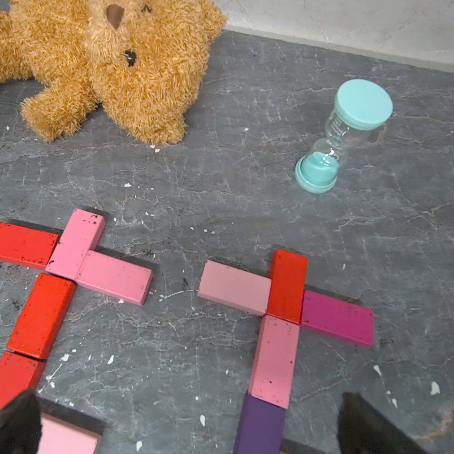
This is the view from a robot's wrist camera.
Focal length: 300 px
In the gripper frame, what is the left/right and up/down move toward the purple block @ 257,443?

It's 1.8 inches right and 5.3 inches down in the gripper's frame.

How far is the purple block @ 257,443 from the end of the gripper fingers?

Around 6.2 inches to the purple block @ 257,443.

